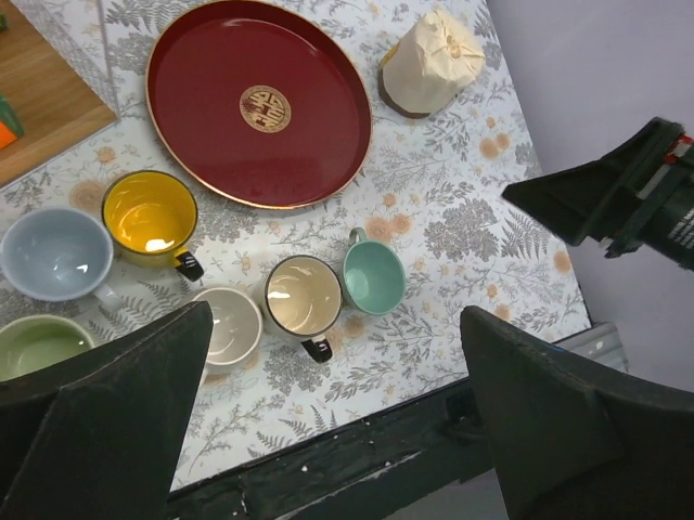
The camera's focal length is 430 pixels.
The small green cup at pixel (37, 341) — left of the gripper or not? Yes.
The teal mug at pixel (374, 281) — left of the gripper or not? No.
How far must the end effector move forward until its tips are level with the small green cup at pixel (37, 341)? Approx. 11.9cm.
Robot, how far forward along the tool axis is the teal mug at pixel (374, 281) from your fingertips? Approx. 27.0cm.
